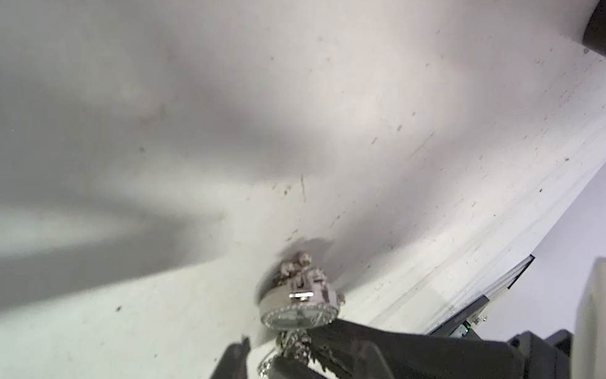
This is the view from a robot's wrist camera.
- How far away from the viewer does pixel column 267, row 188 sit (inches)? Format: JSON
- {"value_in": 4.2}
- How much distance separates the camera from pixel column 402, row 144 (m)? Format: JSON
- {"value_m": 0.137}
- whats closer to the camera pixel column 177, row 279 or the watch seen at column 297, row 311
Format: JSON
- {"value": "pixel column 177, row 279"}
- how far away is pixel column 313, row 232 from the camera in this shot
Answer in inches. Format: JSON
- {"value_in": 5.4}
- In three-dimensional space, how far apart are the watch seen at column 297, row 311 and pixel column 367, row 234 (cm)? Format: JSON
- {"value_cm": 4.5}
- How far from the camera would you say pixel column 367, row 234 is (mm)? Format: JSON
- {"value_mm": 170}
